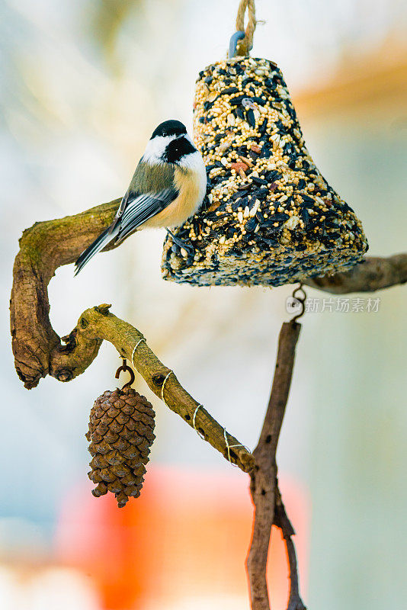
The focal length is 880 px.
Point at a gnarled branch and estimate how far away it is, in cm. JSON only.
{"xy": [160, 379], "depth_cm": 60.3}
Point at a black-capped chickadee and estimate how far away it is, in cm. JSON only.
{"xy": [157, 187], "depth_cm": 60.9}
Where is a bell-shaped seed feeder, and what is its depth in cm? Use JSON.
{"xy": [258, 189], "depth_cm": 60.1}
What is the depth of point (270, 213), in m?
0.59
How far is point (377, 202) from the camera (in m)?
0.89
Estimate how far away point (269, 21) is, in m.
0.90
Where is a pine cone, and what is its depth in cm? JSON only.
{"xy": [120, 442], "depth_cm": 60.8}
